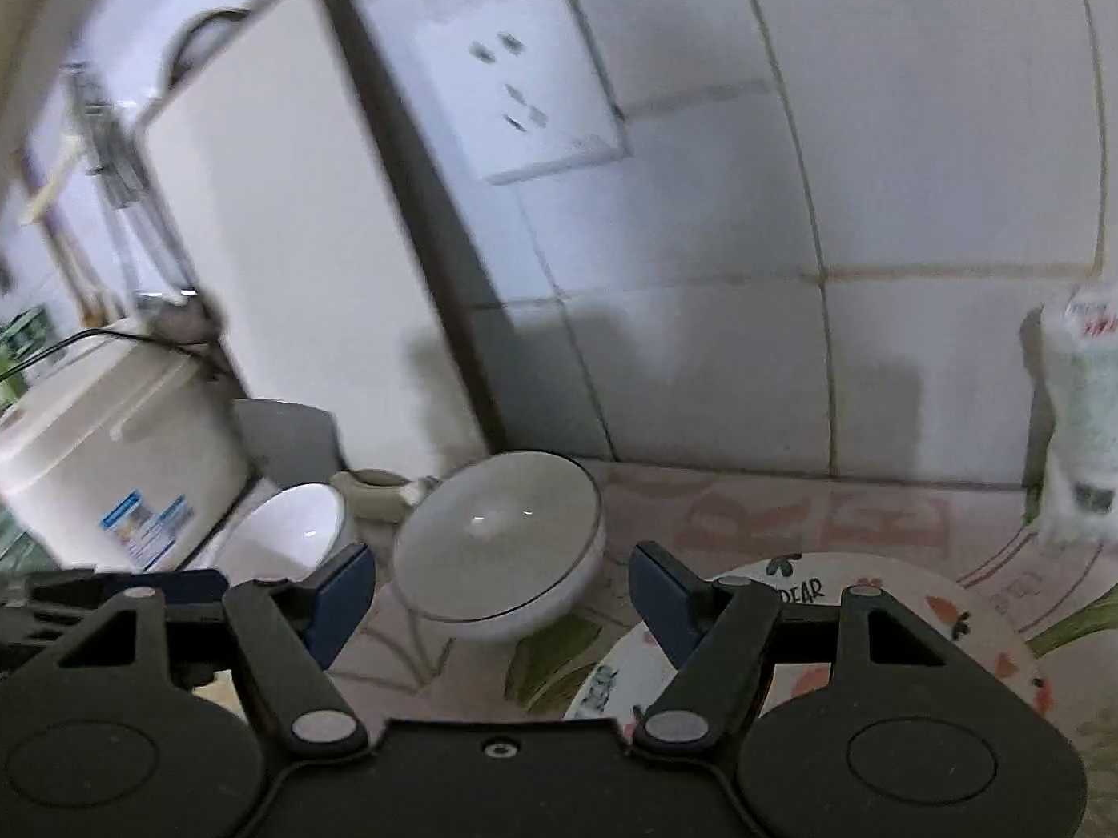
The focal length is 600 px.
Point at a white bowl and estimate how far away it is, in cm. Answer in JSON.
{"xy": [514, 532], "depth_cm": 33.2}
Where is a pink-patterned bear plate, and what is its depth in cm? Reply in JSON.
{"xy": [629, 677], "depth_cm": 22.2}
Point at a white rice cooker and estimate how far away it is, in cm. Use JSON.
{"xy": [118, 460], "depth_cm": 44.3}
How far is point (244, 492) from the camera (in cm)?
55.9
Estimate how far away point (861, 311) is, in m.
0.257
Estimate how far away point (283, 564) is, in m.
0.427
